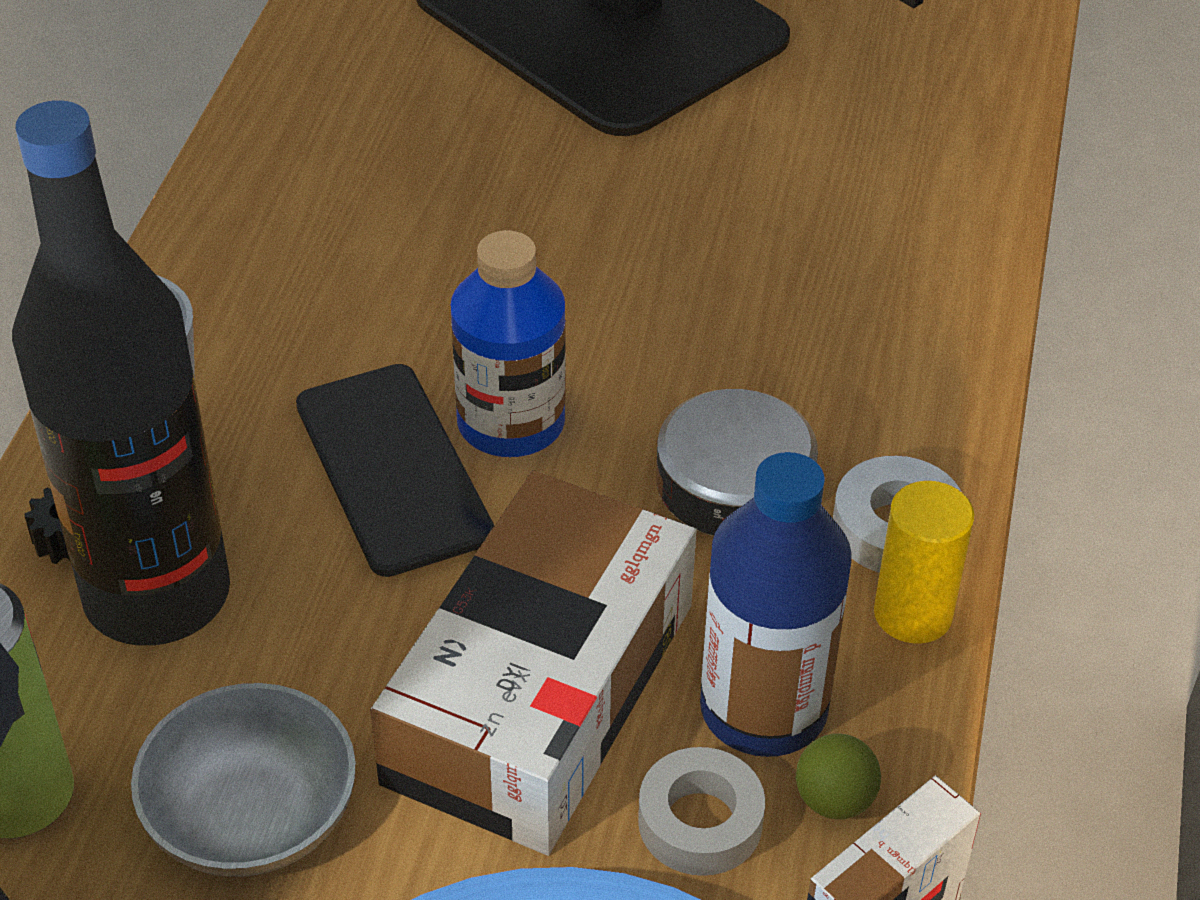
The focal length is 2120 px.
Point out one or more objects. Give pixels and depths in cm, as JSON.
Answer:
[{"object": "bowl", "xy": [244, 779], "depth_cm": 100.8}, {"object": "bottle", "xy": [774, 613], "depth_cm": 94.5}]

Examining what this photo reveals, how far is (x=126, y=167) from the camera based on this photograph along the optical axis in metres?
2.74

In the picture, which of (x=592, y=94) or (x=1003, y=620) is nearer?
(x=592, y=94)

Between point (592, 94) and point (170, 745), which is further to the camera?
point (592, 94)

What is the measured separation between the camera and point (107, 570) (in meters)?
1.03

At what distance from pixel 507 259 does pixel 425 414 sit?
125mm

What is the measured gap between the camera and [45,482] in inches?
44.96

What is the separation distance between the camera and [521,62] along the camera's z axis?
1.39m

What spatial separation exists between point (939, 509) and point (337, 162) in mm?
493

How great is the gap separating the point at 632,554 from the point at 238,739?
209mm

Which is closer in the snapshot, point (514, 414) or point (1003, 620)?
point (514, 414)

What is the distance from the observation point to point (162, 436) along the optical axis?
3.187 feet

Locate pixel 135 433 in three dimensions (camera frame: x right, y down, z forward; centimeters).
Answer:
(-21.0, -0.7, 96.0)

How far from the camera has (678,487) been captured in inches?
43.55

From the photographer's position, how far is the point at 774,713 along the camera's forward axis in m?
1.00

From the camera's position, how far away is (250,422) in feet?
3.85

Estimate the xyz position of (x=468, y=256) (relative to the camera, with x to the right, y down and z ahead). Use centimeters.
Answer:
(-7.9, -11.6, 127.0)

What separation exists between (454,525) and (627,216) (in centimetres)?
27.5
